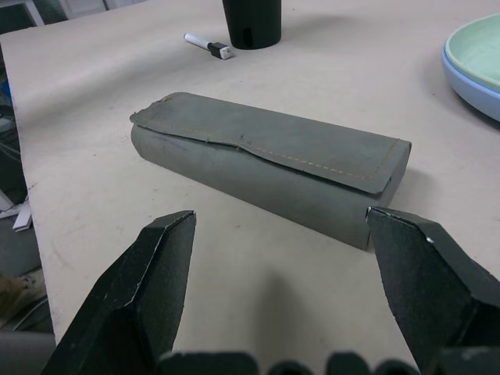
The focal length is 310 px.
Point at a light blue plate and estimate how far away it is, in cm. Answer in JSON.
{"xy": [485, 99], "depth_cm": 17.0}
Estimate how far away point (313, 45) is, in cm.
32.4
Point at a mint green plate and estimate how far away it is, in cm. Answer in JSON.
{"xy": [473, 47], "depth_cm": 22.8}
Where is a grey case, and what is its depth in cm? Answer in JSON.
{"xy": [316, 173], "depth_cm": 12.6}
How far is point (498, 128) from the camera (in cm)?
18.0
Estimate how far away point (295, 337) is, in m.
0.11
